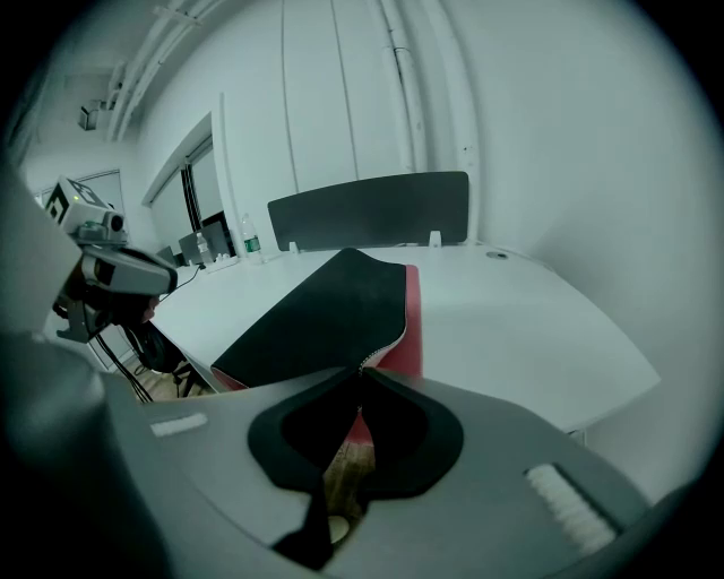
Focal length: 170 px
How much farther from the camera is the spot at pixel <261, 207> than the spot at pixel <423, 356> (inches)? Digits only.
24.4
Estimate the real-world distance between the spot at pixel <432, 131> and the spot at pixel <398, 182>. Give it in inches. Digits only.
11.0
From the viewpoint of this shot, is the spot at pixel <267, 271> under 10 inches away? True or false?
False
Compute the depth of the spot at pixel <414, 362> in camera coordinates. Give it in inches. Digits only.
7.1
